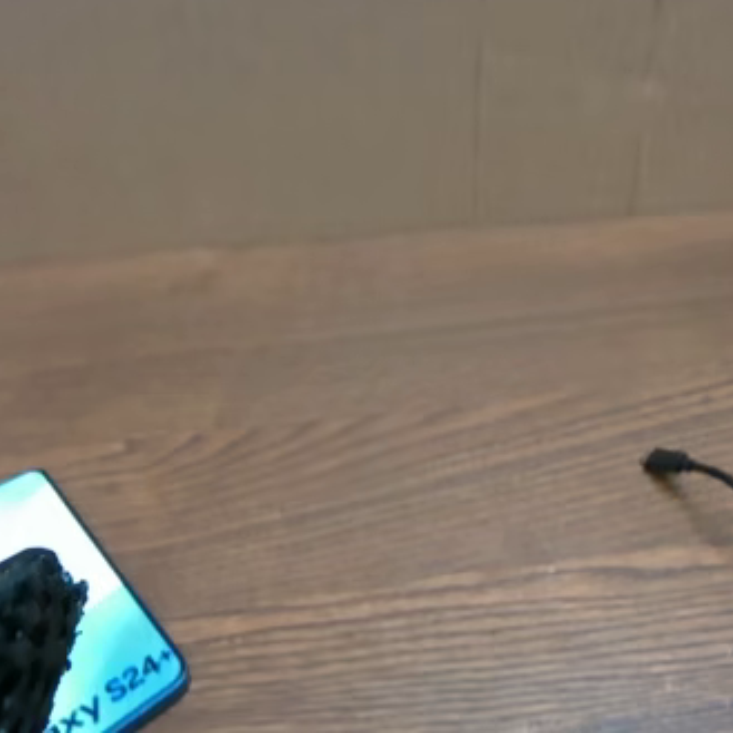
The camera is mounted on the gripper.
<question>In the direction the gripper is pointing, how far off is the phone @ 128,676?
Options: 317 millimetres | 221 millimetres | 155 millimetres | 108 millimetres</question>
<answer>108 millimetres</answer>
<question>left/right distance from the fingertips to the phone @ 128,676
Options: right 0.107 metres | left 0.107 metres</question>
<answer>left 0.107 metres</answer>
